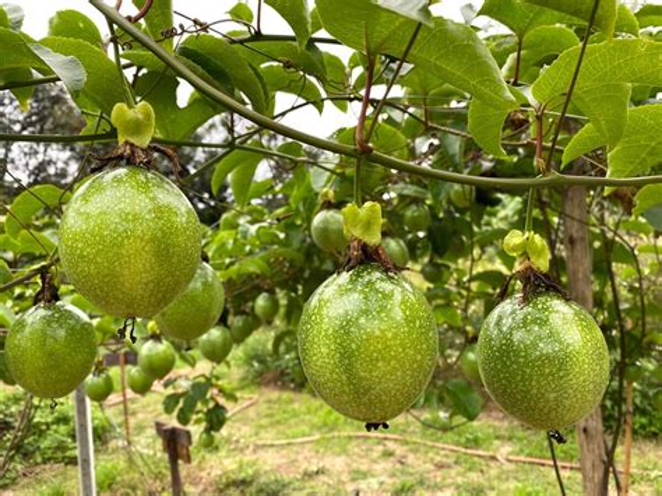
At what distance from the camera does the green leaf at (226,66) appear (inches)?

21.0 in

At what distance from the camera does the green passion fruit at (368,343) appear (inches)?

17.6 in

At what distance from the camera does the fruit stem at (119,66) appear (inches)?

18.2 in

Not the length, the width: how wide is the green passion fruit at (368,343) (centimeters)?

6.0 cm

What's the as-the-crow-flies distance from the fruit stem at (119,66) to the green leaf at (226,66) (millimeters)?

83 mm

